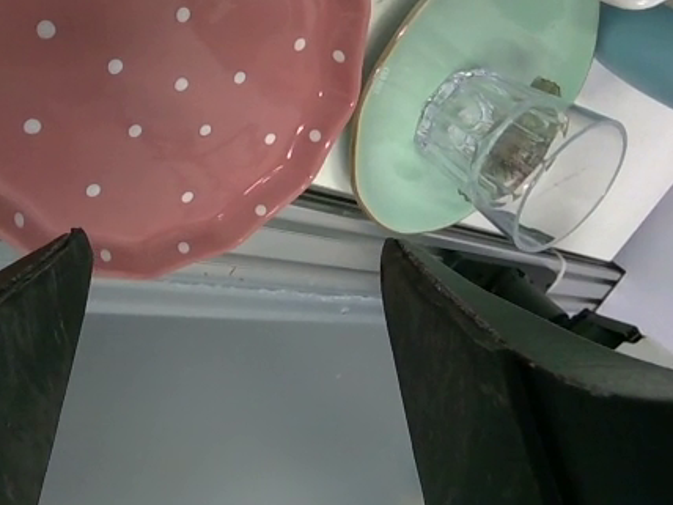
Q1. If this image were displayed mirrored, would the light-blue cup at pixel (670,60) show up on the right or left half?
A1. left

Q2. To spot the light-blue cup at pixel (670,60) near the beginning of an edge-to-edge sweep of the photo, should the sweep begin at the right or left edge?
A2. right

